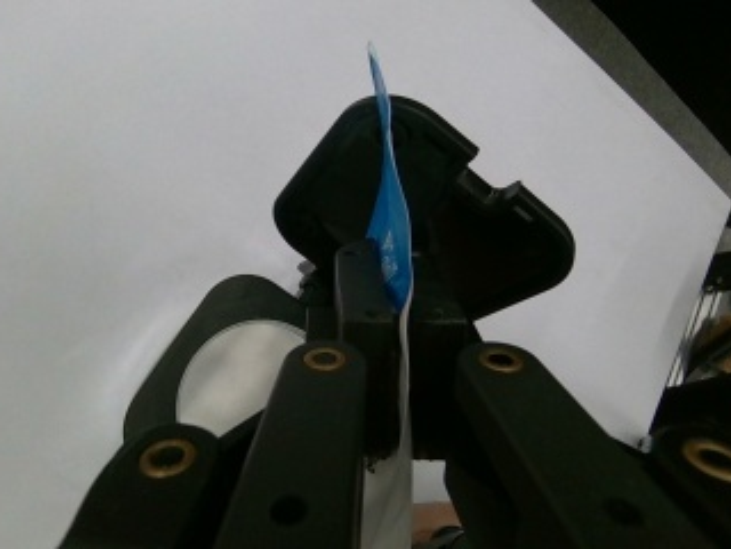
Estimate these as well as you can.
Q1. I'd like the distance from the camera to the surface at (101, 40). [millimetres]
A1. ~241 millimetres

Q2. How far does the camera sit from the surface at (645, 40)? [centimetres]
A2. ~139.1 centimetres

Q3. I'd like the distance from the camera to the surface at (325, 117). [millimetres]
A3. ~287 millimetres

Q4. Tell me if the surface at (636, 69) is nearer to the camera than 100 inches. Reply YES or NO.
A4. YES

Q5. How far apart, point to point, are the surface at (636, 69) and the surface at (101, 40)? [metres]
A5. ~1.558 metres

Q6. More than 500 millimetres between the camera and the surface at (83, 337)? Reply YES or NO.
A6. NO

